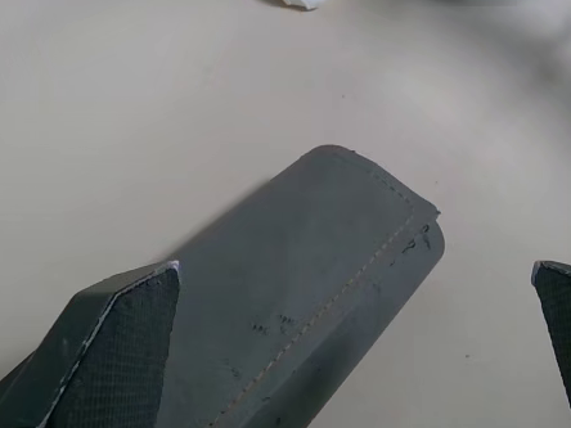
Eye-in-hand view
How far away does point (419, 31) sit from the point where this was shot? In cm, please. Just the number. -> 25.2
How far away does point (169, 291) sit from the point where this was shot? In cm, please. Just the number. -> 10.3
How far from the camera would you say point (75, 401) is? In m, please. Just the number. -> 0.061
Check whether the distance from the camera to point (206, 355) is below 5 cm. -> no
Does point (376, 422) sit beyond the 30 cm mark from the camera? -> no
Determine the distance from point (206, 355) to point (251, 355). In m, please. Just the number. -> 0.009
